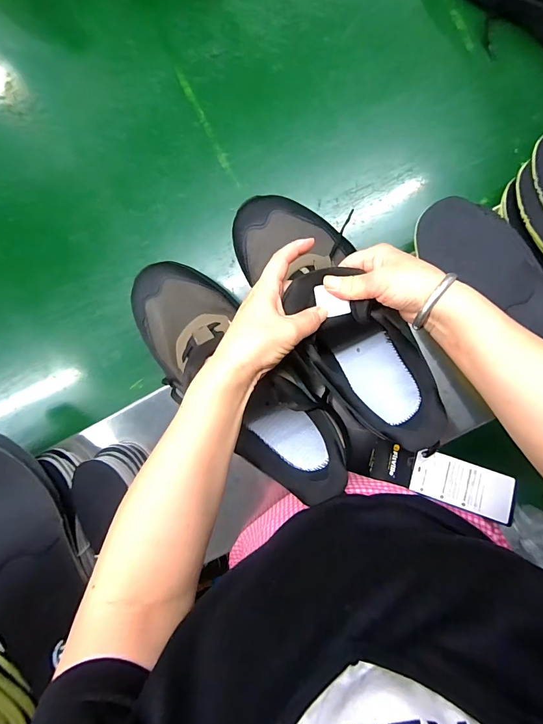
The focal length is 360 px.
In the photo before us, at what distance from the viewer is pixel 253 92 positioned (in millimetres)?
471

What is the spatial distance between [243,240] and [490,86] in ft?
1.249

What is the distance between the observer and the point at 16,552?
1.414ft

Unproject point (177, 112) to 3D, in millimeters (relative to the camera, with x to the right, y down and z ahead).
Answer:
(-121, -327, 480)

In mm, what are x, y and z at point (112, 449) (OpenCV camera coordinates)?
(-208, 114, 493)

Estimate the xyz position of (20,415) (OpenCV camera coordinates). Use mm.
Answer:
(-361, 77, 549)

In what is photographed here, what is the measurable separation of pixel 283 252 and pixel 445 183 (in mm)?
293

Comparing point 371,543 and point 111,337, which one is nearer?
point 371,543

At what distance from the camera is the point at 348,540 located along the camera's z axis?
0.259 metres

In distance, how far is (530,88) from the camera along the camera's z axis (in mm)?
440

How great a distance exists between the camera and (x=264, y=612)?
0.717 feet

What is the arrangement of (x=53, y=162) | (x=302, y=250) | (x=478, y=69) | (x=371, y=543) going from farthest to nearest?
(x=53, y=162) > (x=478, y=69) > (x=302, y=250) > (x=371, y=543)

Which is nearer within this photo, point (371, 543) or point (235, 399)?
point (371, 543)

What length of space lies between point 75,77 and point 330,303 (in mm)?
471

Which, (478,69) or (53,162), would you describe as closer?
(478,69)

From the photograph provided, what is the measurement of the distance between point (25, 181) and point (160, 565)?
1.789ft

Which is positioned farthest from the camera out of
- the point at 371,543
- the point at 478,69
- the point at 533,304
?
the point at 478,69

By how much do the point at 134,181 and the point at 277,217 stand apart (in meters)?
0.256

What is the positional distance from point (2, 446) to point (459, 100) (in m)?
0.712

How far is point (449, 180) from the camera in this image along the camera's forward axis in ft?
1.500

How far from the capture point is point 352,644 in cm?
18.1

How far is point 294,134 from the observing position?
18.49 inches

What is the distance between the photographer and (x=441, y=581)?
0.188 meters
